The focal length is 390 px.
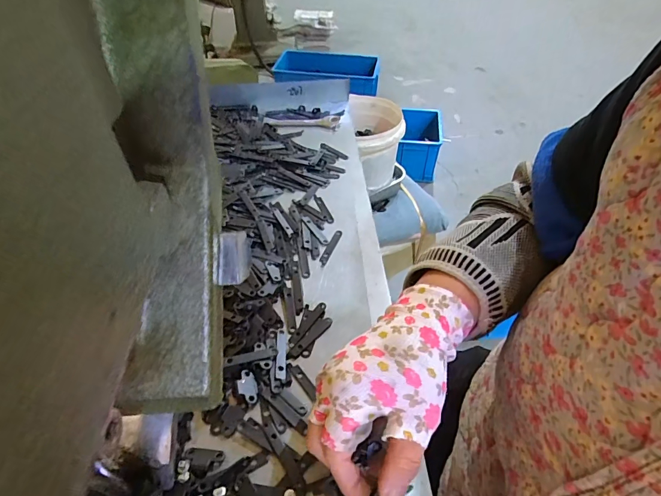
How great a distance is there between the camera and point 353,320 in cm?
37.2

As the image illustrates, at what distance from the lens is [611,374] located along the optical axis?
0.20 meters

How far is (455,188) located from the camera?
1.79 meters

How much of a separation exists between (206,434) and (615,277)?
0.948 ft

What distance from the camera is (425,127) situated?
1.95m

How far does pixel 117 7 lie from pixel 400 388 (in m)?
0.23

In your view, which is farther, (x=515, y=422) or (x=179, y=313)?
(x=515, y=422)

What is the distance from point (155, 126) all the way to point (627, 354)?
0.23 m

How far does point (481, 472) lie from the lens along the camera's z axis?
36.1 centimetres

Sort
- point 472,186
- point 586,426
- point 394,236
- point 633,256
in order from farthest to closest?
point 472,186, point 394,236, point 586,426, point 633,256

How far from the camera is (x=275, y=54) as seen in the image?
8.746 feet

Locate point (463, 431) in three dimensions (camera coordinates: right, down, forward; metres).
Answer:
(0.137, 0.190, 0.407)

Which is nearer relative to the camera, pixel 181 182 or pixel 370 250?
pixel 181 182

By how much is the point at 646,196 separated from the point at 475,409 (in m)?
0.29

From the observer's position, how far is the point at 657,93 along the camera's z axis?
0.641 feet

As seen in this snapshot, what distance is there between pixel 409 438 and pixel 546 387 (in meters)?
0.09

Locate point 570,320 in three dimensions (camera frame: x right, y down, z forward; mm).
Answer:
(140, 42, 230)

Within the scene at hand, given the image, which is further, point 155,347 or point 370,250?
point 370,250

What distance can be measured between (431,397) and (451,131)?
6.670ft

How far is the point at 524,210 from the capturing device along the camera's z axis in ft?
1.08

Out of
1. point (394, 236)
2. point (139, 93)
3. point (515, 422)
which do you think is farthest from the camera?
point (394, 236)

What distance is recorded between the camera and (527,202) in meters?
0.33

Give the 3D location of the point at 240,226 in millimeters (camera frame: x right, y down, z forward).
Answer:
(-102, -24, 447)
